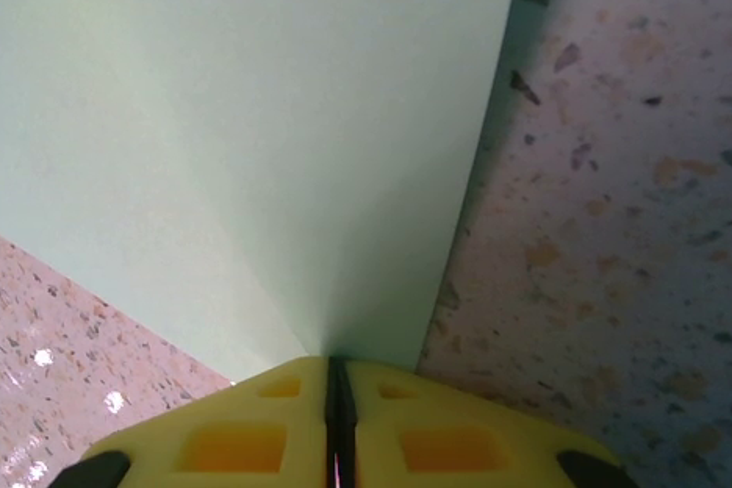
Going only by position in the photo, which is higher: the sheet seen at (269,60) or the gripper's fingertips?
The sheet seen at (269,60)
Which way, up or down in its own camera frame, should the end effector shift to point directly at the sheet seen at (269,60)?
Up
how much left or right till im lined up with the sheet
0.9 cm to the left
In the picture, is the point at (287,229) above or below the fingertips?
Above
